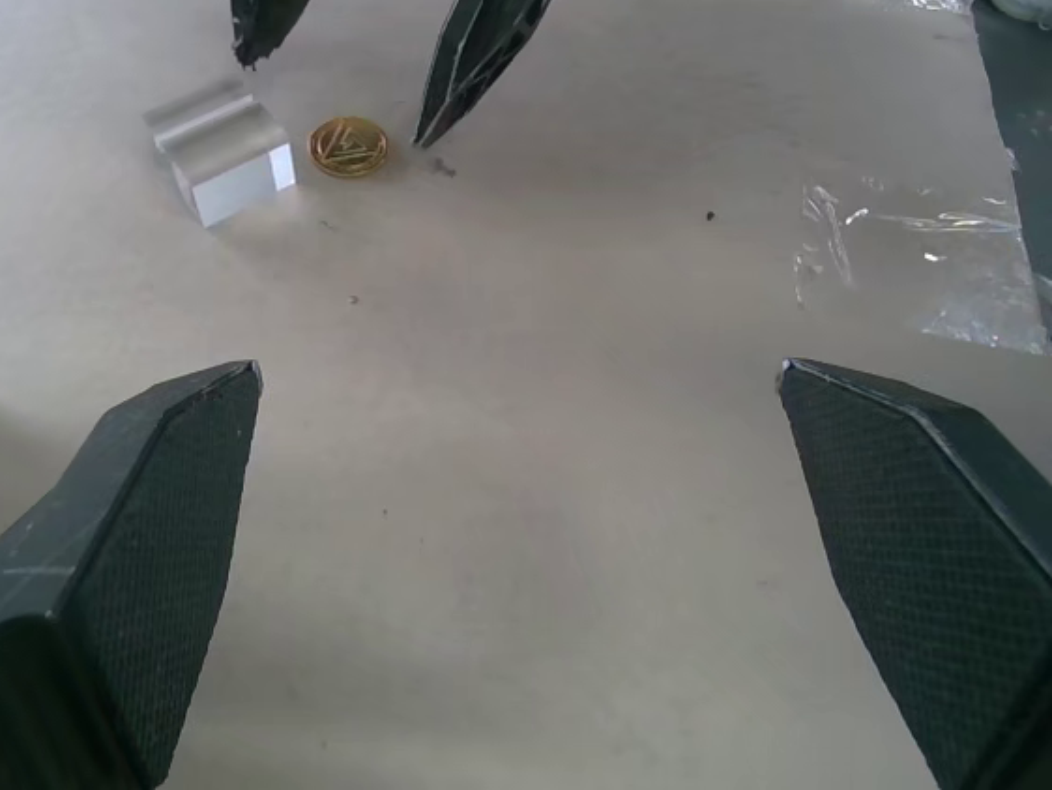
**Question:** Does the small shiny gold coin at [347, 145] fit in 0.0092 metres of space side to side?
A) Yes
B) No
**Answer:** B)

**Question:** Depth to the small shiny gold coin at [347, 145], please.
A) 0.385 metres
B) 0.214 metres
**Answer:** B)

